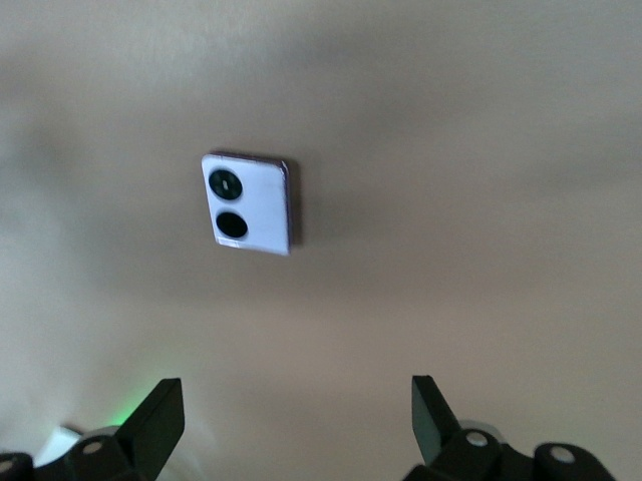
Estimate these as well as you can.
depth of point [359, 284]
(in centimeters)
It's 35.6 centimeters away.
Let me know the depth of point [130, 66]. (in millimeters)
Roughly 308 millimeters from the viewpoint.
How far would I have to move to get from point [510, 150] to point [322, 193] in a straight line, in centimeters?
14.0 centimeters or so.
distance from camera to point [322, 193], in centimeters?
Estimated at 31.6 centimeters.
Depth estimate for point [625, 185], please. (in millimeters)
242 millimeters.
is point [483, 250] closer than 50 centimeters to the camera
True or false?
true
